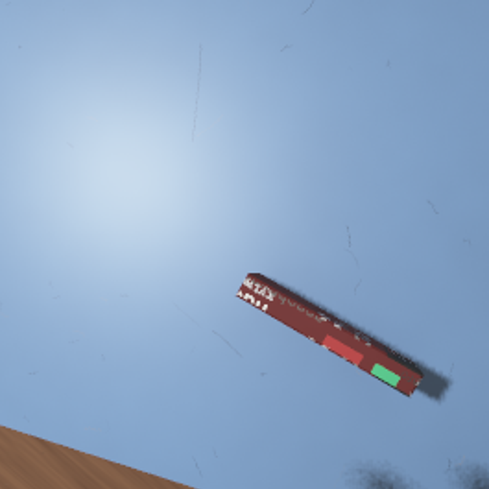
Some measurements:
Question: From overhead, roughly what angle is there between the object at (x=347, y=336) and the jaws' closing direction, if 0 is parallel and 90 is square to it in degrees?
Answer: 31 deg.

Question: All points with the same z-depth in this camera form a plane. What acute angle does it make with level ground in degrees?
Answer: 10 deg.

